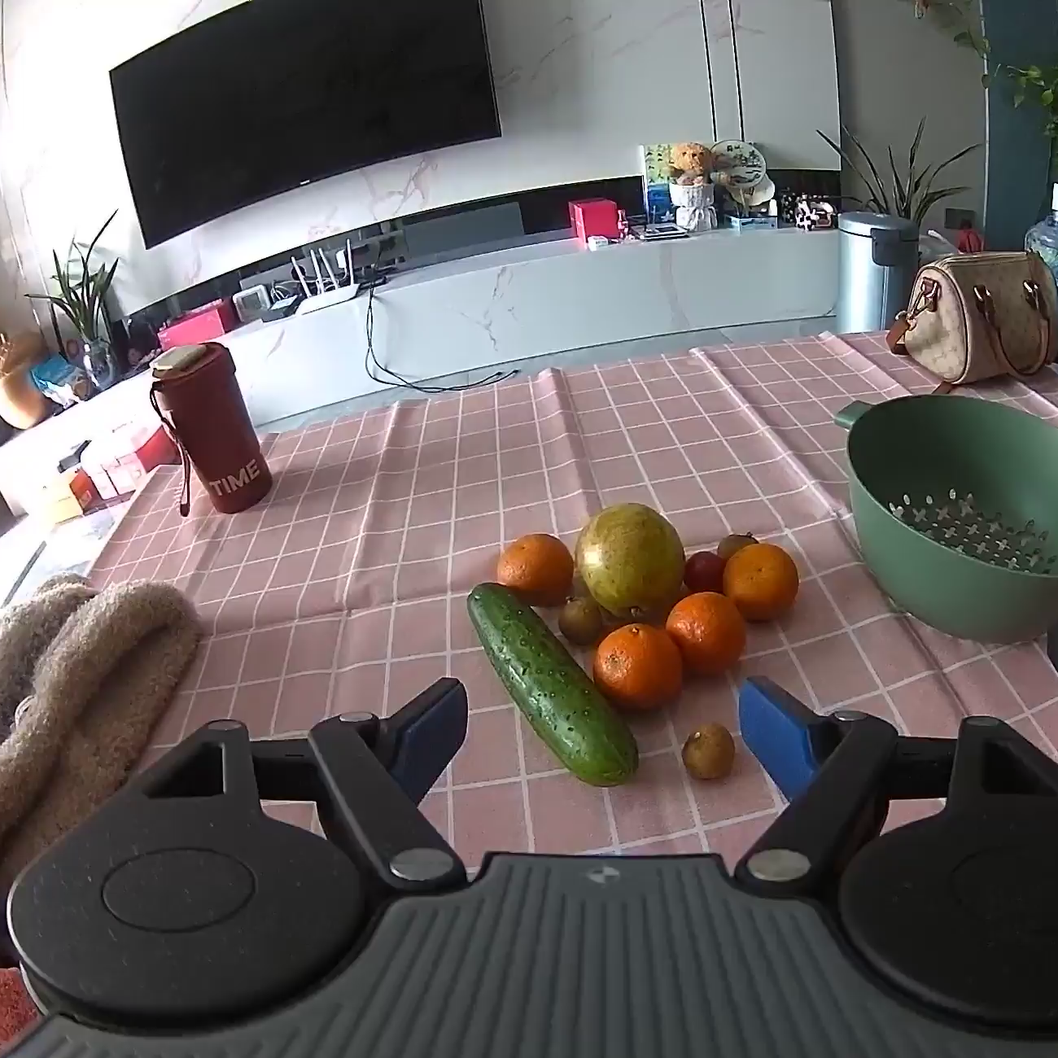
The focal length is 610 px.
Question: Would shoving the beige handbag leftward bring it closer to the middle of the picture?
[A] no [B] yes
Answer: B

Question: Going left to right through the image, is the red tumbler marked TIME the first of the large yellow-green round fruit at 630,558 and the red tumbler marked TIME you would count?
[A] no [B] yes
Answer: B

Question: Using screen coordinates where y increases downward, is the dy needed to move a cursor from the beige handbag to the cucumber negative or positive?
[A] positive [B] negative
Answer: A

Question: If the beige handbag is going to bump into the cucumber by moving sideways, it has to move which way in the picture, left or right?
[A] left [B] right
Answer: A

Question: Calling sorted(objects, key=lambda o: o.y) on pixel coordinates with y pointing down, which is first, the cucumber or the beige handbag?
[A] the cucumber [B] the beige handbag
Answer: B

Question: Which side of the red tumbler marked TIME, right or left from the camera's view, can a gripper come in from sideways with no risk of bumping the red tomato at 706,572?
[A] left [B] right
Answer: A

